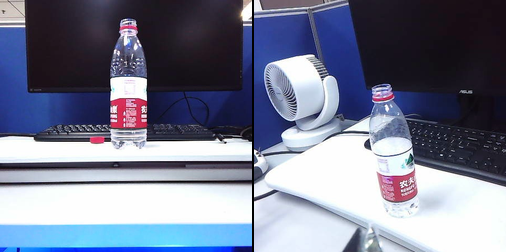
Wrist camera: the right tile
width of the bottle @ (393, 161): 5.8cm.
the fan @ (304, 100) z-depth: 78.5cm.
